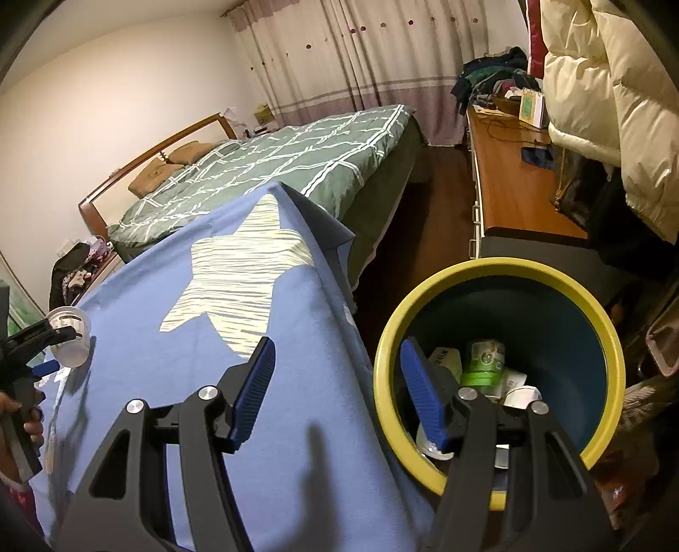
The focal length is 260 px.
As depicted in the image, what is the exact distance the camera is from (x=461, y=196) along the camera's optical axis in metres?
1.723

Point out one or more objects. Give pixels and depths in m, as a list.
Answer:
- green bottle [484,364]: 0.262 m

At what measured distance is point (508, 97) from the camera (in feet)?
3.624

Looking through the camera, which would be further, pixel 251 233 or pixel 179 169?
pixel 179 169

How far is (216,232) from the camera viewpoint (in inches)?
13.37

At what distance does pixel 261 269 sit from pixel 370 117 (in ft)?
5.616

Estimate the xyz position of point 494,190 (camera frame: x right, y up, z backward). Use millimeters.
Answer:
(410, 226, -562)

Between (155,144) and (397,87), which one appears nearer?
(155,144)

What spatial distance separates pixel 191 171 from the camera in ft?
6.057

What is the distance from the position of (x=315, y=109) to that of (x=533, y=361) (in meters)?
3.254

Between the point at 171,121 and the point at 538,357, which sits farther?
the point at 171,121

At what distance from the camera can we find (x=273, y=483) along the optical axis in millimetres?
108

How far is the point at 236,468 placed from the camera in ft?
0.384

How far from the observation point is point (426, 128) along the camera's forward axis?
2.325 metres

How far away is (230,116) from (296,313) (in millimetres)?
3352

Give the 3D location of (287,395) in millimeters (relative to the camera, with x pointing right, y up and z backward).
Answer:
(-31, -74, -150)

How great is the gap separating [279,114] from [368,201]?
2.706 meters

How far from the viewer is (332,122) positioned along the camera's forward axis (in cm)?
172.7
